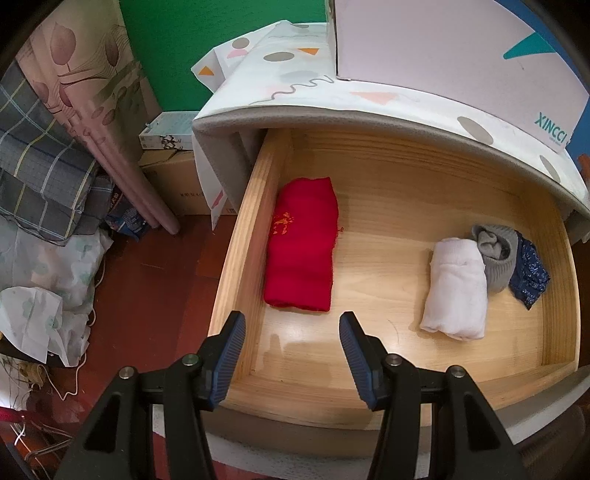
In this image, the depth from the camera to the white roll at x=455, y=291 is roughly 16 cm.
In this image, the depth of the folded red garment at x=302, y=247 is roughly 19 cm.
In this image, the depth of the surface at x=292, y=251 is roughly 19 cm.
